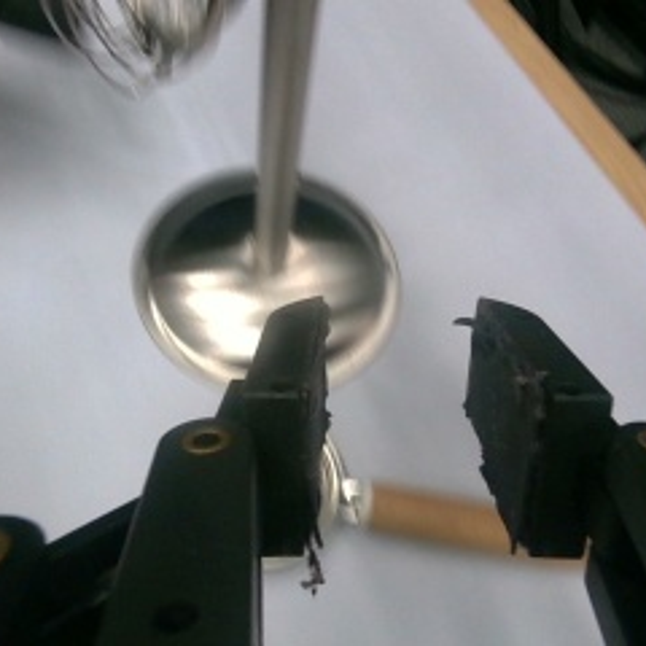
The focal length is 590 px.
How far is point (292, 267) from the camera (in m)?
0.330
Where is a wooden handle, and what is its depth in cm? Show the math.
Location: (415, 515)
Opposite edges: (435, 543), (444, 495)
Size in the image = √((444 − 435)² + (543 − 495)²) = 49 px
Actual size ≈ 2.1 cm
Distance = focal length × actual size ÷ size in the image = 590 × 2.1 ÷ 49 = 25.3 cm
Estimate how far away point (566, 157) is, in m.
0.414
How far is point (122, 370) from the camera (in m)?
0.293
